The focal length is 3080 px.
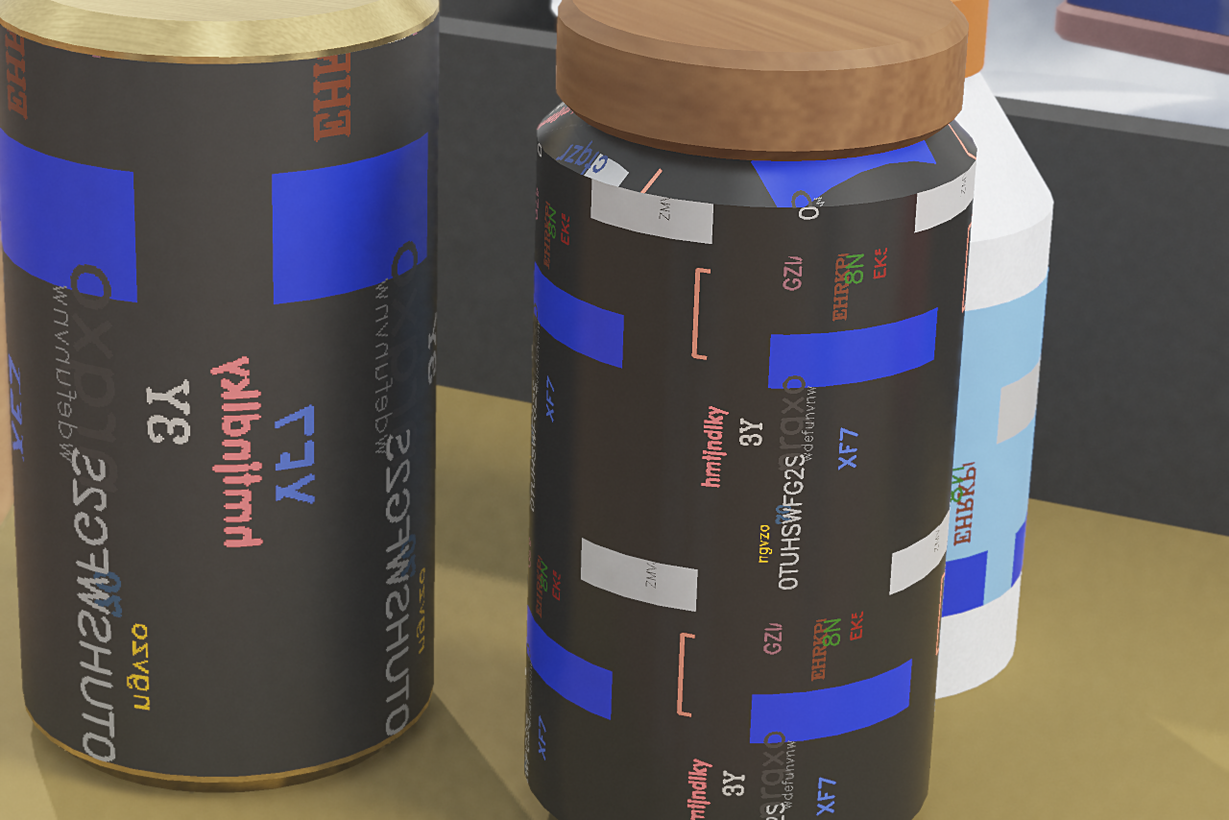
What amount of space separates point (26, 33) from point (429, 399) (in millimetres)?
84

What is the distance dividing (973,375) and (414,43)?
0.355 feet

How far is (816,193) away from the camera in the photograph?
16.11 inches

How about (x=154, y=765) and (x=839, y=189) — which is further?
(x=154, y=765)

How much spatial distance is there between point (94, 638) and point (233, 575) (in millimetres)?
26

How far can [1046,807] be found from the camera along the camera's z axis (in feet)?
1.567

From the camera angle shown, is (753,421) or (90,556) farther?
(90,556)

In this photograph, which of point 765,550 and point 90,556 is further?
point 90,556

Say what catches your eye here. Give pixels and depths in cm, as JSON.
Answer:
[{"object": "can", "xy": [222, 379], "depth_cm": 44.5}]

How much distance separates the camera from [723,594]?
0.429 metres

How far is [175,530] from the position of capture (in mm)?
453

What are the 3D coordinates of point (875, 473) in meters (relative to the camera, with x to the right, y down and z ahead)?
(0.036, 0.009, 0.428)

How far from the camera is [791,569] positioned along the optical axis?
0.428 meters

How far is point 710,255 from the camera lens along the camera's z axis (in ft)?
1.349

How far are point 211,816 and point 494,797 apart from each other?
0.142 ft

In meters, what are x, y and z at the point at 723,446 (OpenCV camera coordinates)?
(0.015, 0.005, 0.421)

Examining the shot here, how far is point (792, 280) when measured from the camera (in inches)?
16.21

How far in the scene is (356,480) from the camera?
460mm
